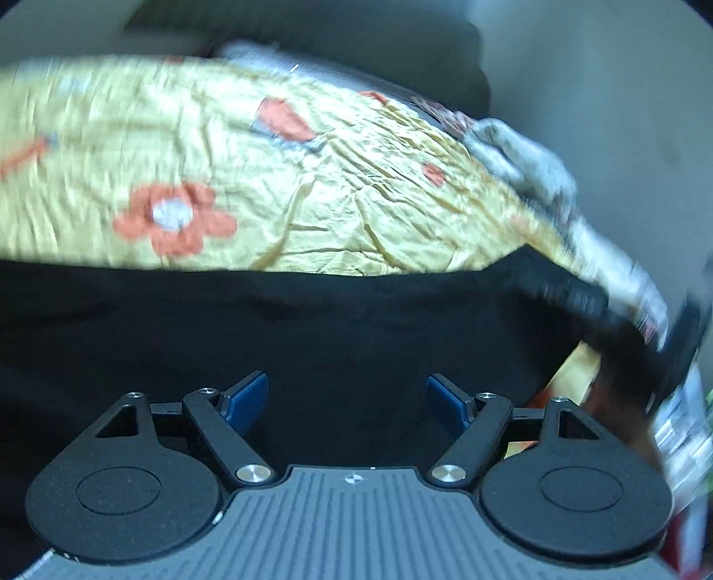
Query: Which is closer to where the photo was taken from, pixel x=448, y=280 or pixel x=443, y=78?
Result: pixel x=448, y=280
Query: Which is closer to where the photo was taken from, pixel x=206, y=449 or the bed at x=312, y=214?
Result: pixel x=206, y=449
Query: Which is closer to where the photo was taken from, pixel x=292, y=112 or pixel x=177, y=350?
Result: pixel x=177, y=350
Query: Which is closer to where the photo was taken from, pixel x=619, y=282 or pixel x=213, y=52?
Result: pixel x=619, y=282
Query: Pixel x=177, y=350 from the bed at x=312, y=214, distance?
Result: approx. 18.0 cm
